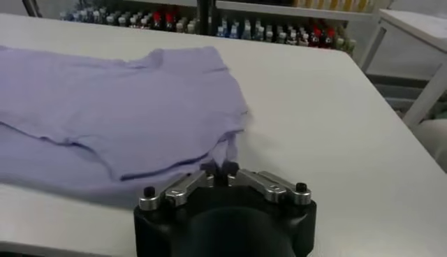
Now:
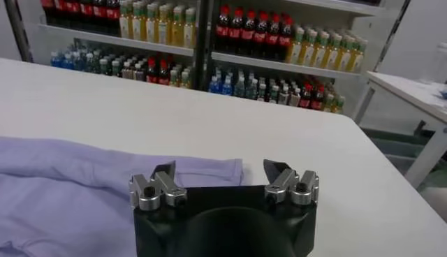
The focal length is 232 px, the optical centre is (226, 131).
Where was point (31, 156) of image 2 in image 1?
[64, 89]
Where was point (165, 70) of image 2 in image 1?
[171, 24]
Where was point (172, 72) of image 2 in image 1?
[178, 25]
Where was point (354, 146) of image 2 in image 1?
[344, 76]
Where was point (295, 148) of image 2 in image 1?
[287, 79]
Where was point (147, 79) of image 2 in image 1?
hidden
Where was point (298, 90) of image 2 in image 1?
[306, 36]
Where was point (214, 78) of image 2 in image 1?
[220, 29]
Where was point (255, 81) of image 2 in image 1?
[262, 29]
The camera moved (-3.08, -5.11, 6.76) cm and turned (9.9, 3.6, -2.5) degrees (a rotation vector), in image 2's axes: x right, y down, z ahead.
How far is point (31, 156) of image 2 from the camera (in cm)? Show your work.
In image 1: (64, 89)
Lens distortion: small
Without the rotation = (64, 89) rotated by (-9.9, -3.6, 2.5) degrees = (46, 121)
Shift in y = 121 - 156 = -35 px
Pixels from centre = 121 - 131 = -10 px
Depth = (focal length × move down - pixels from centre × move ahead) / shift = (232 × (-5.11) - (-10) × 6.76) / (-35) = (-1185.52 - (-67.6)) / (-35) = -1117.92 / (-35) = 31.9 cm
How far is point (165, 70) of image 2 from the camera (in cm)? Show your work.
In image 1: (171, 24)
Lens distortion: small
Without the rotation = (171, 24) rotated by (-9.9, -3.6, 2.5) degrees = (163, 66)
Shift in y = 66 - 70 = -4 px, too small to triangulate
Depth ≈ 140.5 cm
